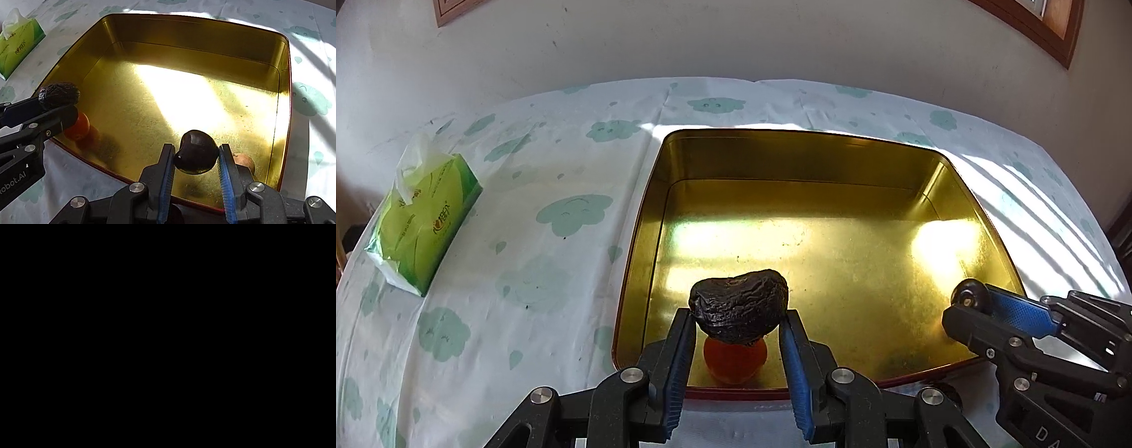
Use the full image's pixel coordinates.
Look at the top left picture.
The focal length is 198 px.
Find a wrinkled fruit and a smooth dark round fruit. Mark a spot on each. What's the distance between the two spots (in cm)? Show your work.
Wrinkled fruit: pixel (59, 94), depth ≈ 13.1 cm
Smooth dark round fruit: pixel (195, 152), depth ≈ 10.9 cm
Gap across the image ≈ 11.4 cm
Depth gap = 13.1 - 10.9 = 2.2 cm
Distance = sqrt(gap across the image^2 + depth gap^2) = sqrt(11.4^2 + 2.2^2) = 11.6 cm
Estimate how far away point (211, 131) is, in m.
0.179
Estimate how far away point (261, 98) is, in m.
0.197
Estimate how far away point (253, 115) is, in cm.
18.6
